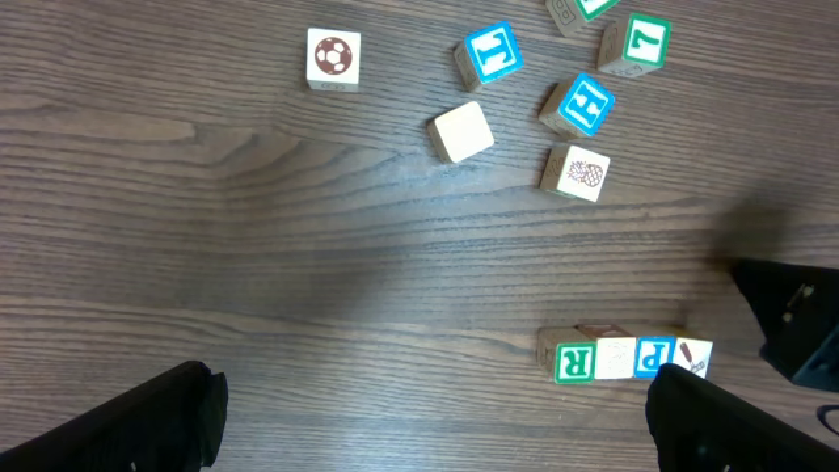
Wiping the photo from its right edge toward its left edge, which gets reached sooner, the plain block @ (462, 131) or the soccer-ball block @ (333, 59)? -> the plain block
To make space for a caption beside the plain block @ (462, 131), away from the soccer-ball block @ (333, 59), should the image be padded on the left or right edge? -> right
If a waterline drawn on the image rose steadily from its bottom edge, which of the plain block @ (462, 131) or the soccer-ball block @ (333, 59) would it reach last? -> the soccer-ball block
